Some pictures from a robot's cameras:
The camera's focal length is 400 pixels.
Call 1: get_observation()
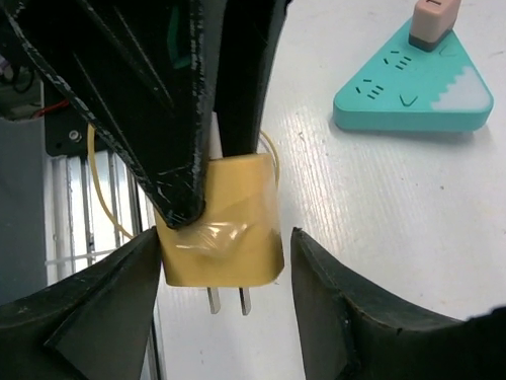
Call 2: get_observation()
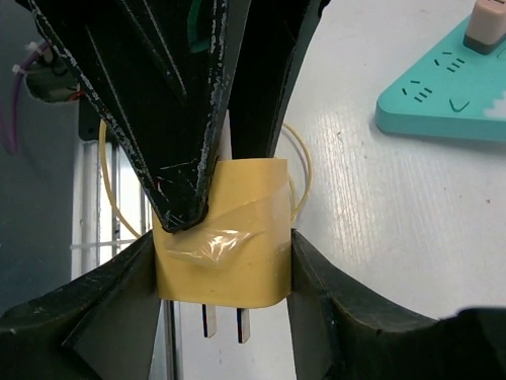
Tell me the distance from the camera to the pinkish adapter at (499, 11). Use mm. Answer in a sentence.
In camera coordinates, the pinkish adapter at (499, 11) has a depth of 316 mm.

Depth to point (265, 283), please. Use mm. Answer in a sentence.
The estimated depth of point (265, 283) from the camera is 114 mm.

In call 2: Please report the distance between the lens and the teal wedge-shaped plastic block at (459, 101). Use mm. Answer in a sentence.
In camera coordinates, the teal wedge-shaped plastic block at (459, 101) has a depth of 339 mm.

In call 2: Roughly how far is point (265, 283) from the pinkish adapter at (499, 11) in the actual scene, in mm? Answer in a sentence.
The 3D distance between point (265, 283) and the pinkish adapter at (499, 11) comes to 324 mm.

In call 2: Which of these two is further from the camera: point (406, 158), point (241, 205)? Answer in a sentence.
Of the pair point (406, 158) and point (241, 205), the one farther out is point (406, 158).

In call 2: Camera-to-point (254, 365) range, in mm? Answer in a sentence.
The range from the camera to point (254, 365) is 332 mm.

